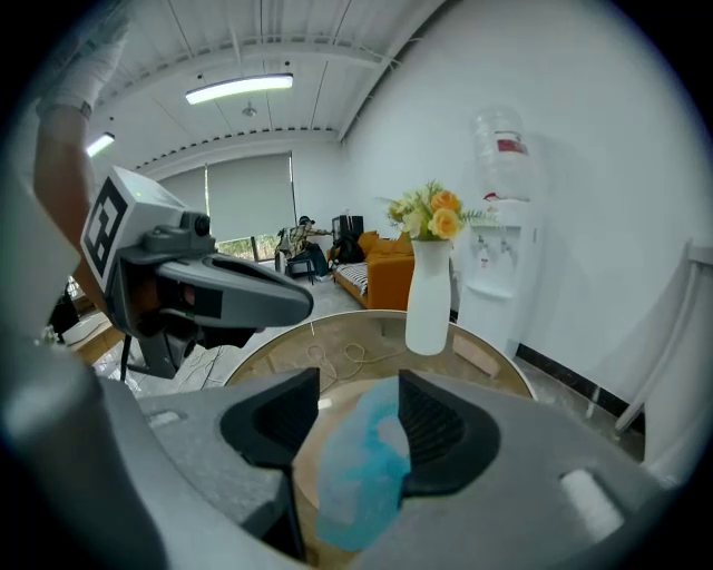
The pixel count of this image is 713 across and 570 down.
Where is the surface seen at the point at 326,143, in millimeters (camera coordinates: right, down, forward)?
(-610, -2973, 2846)

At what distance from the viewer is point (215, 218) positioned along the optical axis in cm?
262.3

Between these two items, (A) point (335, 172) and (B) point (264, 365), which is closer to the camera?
(B) point (264, 365)

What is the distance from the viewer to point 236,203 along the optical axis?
8.842 feet

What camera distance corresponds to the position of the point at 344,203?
10.667ft

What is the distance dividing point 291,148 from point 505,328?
411.9 centimetres

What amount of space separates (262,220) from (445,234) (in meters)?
3.598

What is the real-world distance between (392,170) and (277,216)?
237.2 centimetres

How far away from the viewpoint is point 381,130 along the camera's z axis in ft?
5.616

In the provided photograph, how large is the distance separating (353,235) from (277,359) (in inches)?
104.86

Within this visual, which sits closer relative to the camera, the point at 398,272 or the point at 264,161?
the point at 398,272

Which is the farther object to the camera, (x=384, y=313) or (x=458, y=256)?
(x=458, y=256)

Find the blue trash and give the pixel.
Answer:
[363, 468]

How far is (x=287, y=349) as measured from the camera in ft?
1.424

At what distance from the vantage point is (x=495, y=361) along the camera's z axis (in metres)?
0.289

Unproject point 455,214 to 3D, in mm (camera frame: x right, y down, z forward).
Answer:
(135, -99, 201)

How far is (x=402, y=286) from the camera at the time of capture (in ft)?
3.749

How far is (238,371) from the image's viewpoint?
1.040ft
